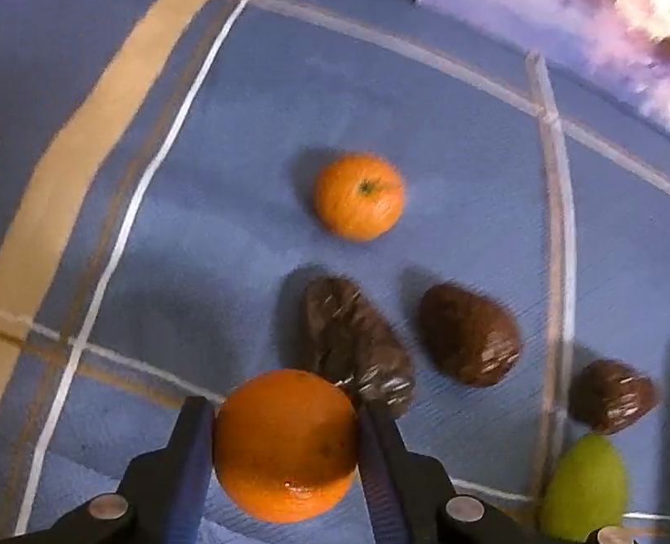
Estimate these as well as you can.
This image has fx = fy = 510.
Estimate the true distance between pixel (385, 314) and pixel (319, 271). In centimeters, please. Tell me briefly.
The Euclidean distance from pixel (385, 314) to pixel (319, 271) measures 3.1cm.
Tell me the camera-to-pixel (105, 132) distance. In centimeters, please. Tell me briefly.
From where the picture was taken, pixel (105, 132) is about 19.6cm away.
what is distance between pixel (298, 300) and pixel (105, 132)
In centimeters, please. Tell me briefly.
Pixel (105, 132) lies at a distance from pixel (298, 300) of about 10.9cm.
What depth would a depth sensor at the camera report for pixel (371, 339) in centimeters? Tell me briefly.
Pixel (371, 339) appears at a camera distance of 16.9cm.
